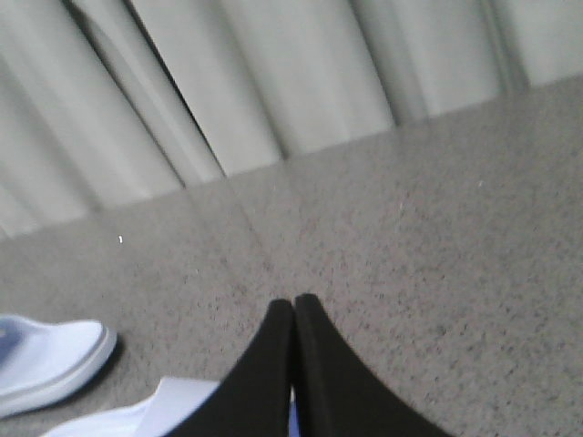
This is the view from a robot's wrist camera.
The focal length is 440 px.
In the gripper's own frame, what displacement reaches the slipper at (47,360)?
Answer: 20.3 centimeters left, 17.8 centimeters down, 21.1 centimeters forward.
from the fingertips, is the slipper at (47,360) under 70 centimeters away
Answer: Yes.
